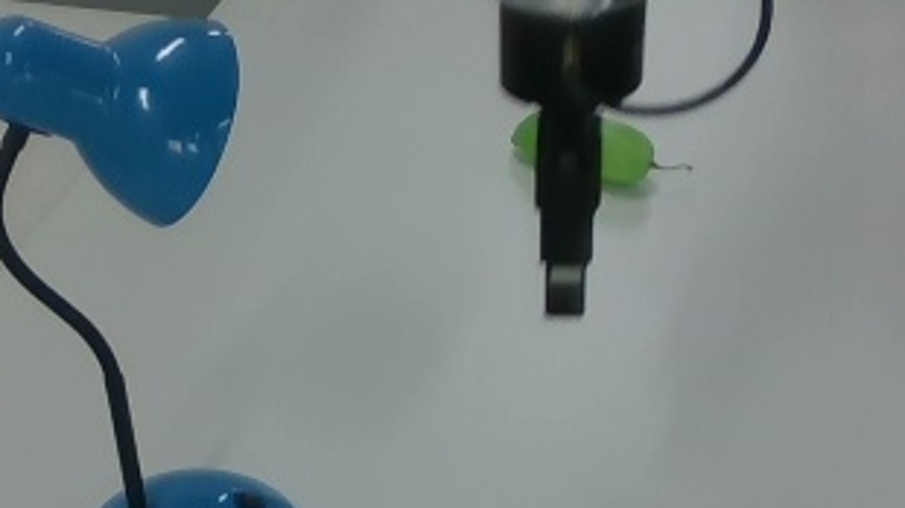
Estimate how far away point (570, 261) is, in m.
0.92
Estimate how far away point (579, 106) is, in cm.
90.6
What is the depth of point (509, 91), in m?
0.93
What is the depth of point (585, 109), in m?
0.91
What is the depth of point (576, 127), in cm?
91.2
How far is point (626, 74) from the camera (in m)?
0.91
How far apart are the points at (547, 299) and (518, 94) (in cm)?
11.3
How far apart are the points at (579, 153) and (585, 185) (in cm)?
2.8
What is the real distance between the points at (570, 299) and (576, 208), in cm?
6.4
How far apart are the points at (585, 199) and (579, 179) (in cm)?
1.2
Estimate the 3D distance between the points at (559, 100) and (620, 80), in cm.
3.3
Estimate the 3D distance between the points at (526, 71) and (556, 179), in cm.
5.9
